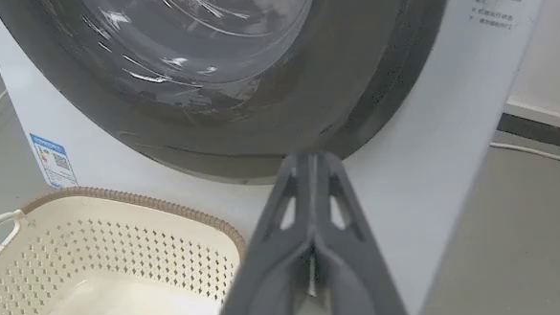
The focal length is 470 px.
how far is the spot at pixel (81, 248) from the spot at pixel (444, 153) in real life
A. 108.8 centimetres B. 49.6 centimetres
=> B
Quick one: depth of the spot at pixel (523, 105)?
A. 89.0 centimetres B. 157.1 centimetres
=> A
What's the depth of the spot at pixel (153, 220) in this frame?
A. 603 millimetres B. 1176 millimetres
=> A
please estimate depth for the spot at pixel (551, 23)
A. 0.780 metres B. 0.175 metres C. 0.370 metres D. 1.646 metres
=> A
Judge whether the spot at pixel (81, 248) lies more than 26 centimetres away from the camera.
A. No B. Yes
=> B
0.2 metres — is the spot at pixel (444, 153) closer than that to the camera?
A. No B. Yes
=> A
